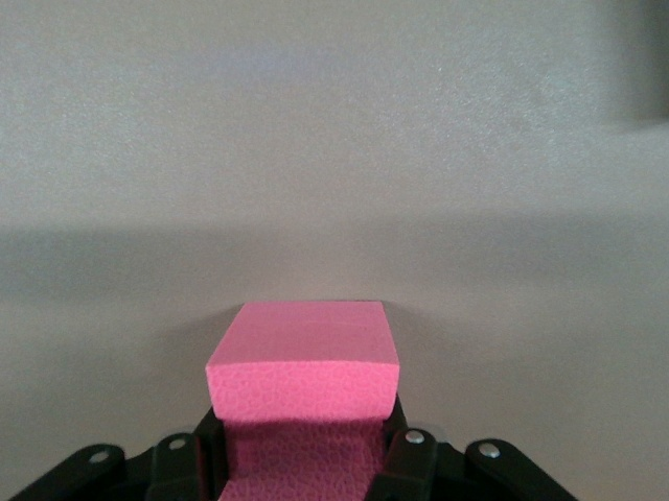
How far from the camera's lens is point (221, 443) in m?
0.12

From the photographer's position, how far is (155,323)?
176 millimetres

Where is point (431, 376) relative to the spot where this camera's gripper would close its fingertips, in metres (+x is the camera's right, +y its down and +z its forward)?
(0.055, -0.001, 0.026)

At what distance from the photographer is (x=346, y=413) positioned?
0.12 meters

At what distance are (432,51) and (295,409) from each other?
145mm

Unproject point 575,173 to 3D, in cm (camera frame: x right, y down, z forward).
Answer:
(10.4, -3.4, 17.6)

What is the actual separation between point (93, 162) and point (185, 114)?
0.140 ft

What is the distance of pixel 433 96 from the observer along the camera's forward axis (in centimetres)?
16.6

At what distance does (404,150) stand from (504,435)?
0.15 metres

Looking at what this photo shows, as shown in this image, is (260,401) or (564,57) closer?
(260,401)

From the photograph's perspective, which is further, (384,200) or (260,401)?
(384,200)

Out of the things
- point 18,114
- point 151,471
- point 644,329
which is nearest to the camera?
point 151,471

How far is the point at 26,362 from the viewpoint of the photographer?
0.18 metres

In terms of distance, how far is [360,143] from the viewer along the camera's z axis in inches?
6.62

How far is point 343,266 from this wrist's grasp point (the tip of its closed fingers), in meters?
0.06

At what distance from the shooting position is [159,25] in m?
0.15

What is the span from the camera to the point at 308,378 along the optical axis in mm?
118

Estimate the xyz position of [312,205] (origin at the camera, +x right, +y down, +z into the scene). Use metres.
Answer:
(-0.011, -0.020, 0.171)

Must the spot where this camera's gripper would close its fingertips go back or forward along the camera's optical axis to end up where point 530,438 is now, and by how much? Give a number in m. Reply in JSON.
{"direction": "forward", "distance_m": 0.035}

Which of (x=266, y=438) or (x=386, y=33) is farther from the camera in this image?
(x=386, y=33)

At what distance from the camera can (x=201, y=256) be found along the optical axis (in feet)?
0.56

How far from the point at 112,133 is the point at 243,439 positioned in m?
0.13

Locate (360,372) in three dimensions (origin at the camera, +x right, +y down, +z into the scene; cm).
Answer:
(0.7, 3.5, 11.8)

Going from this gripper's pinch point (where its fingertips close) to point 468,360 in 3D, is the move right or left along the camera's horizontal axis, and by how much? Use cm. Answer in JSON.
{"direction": "right", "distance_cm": 7.3}

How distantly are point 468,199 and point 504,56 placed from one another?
2.35 inches

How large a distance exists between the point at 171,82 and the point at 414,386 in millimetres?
169

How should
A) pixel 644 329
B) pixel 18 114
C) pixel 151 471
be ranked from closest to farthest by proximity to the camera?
pixel 151 471 → pixel 18 114 → pixel 644 329
